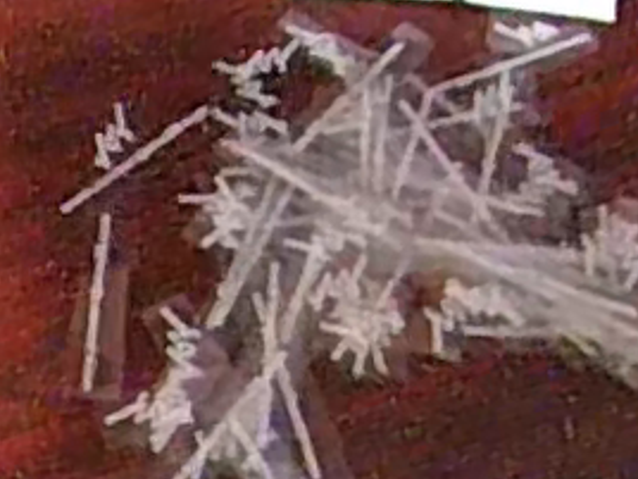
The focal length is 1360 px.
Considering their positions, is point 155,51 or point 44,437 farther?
point 155,51

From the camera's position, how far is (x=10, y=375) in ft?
1.202

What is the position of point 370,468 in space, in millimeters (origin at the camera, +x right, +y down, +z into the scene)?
(14, 61, 366)

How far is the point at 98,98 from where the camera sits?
1.367ft

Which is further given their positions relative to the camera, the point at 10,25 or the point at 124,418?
the point at 10,25

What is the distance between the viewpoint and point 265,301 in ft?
1.265

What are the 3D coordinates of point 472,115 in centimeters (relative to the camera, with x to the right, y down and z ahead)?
(4.7, -3.8, 42.6)

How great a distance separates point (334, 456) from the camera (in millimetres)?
366

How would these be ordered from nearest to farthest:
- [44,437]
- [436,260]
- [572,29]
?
[44,437]
[436,260]
[572,29]

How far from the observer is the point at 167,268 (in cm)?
38.8

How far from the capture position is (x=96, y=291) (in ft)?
1.255

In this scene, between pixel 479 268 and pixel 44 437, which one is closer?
pixel 44 437

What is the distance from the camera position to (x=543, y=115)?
42.8 centimetres

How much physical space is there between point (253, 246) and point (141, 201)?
3.6 cm

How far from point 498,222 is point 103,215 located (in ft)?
0.378

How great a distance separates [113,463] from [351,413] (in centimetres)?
6.6

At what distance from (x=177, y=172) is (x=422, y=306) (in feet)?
0.271

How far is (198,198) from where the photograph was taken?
0.401 meters

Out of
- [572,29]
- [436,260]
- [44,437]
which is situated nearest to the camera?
[44,437]

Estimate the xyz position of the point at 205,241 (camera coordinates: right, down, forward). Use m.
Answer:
(-0.033, 0.001, 0.393)

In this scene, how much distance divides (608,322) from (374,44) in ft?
0.376

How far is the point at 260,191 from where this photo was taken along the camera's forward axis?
1.324ft

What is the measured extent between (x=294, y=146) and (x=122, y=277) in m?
0.068
